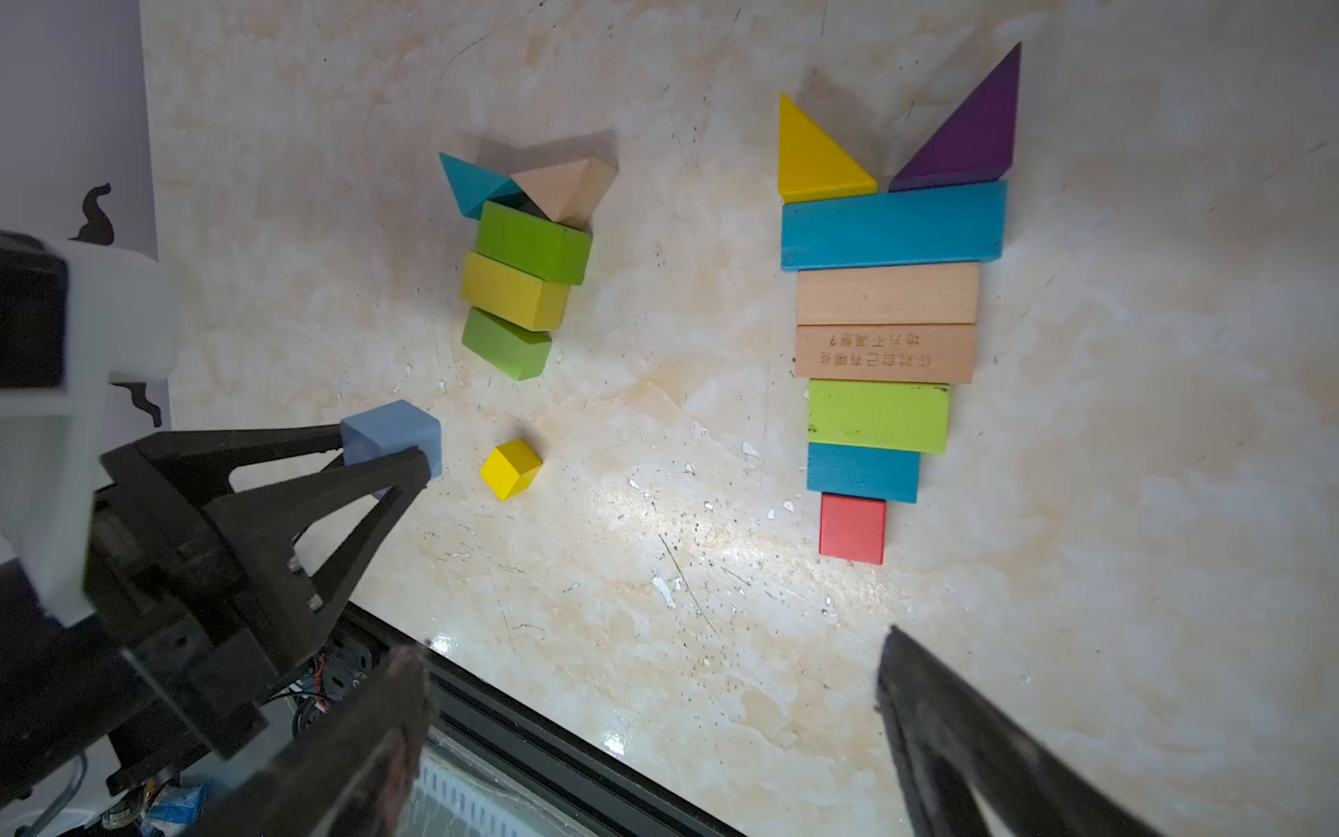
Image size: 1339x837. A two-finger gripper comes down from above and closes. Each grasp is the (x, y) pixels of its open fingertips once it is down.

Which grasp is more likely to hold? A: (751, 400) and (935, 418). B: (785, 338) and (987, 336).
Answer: B

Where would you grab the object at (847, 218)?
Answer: [[784, 342], [988, 338]]

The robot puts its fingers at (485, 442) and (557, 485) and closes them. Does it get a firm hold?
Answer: Yes

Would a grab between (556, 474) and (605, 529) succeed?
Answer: No

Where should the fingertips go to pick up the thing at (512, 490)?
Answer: [[497, 441], [541, 492]]

